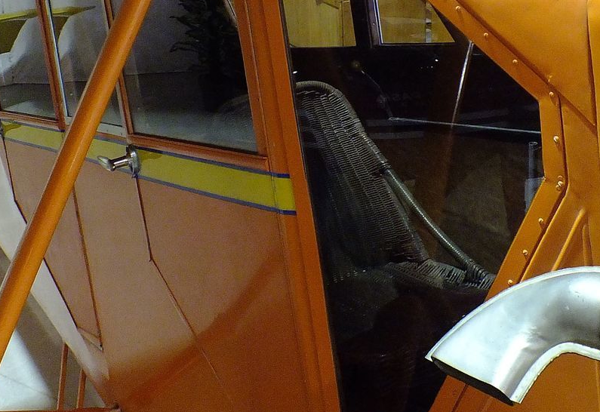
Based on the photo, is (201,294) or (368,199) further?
(201,294)

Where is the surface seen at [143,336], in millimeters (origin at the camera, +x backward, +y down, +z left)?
(-2702, 414, 503)

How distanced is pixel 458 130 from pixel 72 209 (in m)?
1.54

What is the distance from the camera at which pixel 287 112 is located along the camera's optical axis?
176 cm

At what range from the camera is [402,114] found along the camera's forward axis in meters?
2.02

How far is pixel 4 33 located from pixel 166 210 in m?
1.55

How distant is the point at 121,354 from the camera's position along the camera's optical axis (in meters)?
2.91

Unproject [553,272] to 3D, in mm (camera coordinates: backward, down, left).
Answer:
(-1082, 87, -340)

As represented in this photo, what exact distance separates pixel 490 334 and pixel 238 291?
114 centimetres

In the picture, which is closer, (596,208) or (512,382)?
(512,382)

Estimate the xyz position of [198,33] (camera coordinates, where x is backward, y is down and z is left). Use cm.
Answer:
(-198, -43, 25)

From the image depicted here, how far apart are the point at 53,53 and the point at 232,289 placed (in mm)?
1119

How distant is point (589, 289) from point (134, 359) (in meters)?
2.05

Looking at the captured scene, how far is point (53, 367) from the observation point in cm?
424

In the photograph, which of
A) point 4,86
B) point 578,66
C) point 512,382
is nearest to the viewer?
point 512,382

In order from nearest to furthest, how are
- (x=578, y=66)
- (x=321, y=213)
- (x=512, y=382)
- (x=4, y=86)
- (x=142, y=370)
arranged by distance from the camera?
(x=512, y=382), (x=578, y=66), (x=321, y=213), (x=142, y=370), (x=4, y=86)

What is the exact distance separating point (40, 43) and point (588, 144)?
2147 mm

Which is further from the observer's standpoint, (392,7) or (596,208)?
(392,7)

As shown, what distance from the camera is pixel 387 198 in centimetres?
193

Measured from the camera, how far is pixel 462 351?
1.02m

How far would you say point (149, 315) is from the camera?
8.56 feet

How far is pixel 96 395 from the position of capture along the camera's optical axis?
3974 mm

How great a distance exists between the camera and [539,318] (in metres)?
1.04
